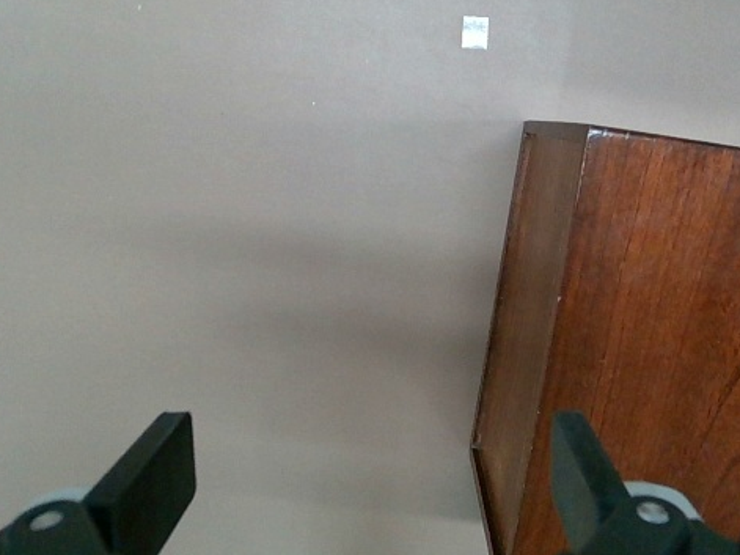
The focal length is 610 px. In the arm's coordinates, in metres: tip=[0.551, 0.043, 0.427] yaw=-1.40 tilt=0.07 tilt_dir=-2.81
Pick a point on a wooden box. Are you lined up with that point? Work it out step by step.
Wooden box: pixel (701, 296)
Where the gripper would land: (396, 192)
Gap right in the image ≈ 0.201 m
Gap up in the image ≈ -0.041 m
Image right, in the arm's axes = (cos(yaw), sin(yaw)) = (cos(-1.40), sin(-1.40)) = (0.170, -0.985)
Image up, in the arm's axes = (-sin(yaw), cos(yaw)) = (0.985, 0.170)
Move = gap right * image right + gap up * image up = 0.201 * (0.170, -0.985) + (-0.041) * (0.985, 0.170) = (-0.006, -0.205) m
Target = tip + move = (0.551, 0.043) + (-0.006, -0.205) = (0.545, -0.162) m
Length of the move = sqrt((-0.006)^2 + (-0.205)^2) = 0.205 m
Lined up (within 0.02 m)? 0.205 >= 0.02, so no
